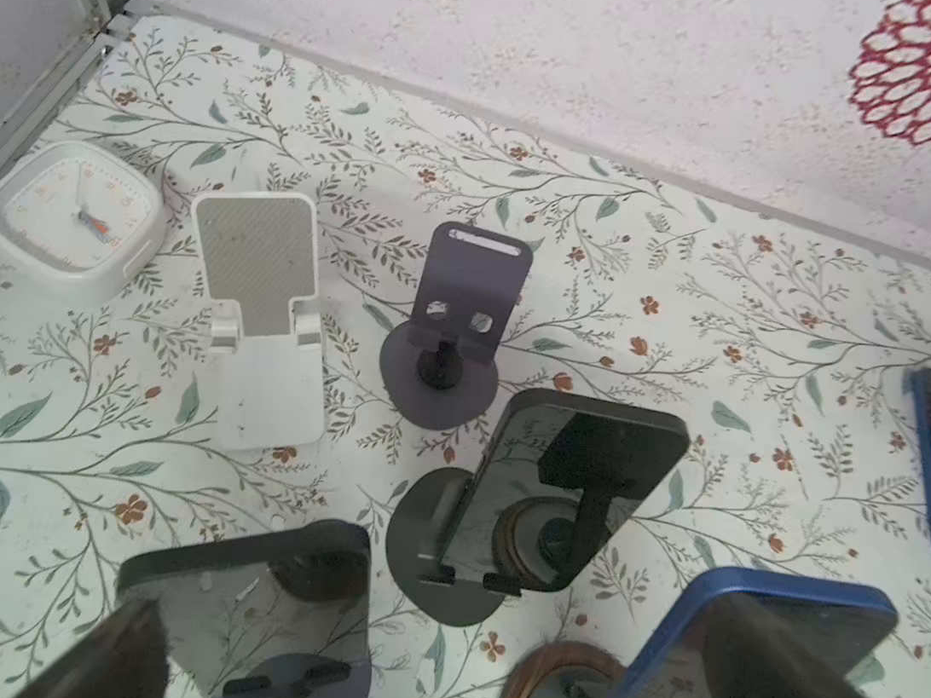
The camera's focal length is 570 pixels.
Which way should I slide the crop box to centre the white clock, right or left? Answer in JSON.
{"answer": "left"}

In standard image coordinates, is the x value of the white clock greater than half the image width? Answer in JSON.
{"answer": "no"}

